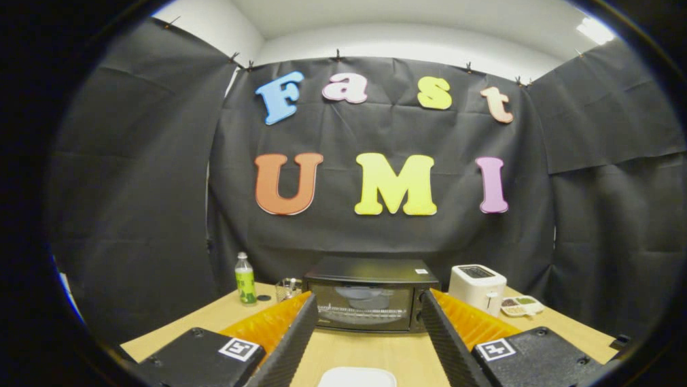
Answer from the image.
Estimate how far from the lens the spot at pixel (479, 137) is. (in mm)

921 mm

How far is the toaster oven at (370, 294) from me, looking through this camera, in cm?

46.3 cm

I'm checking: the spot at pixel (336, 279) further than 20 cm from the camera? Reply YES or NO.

YES

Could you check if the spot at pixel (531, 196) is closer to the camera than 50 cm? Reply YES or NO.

NO

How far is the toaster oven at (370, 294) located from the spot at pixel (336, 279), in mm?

90 mm

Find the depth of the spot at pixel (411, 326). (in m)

0.433 m

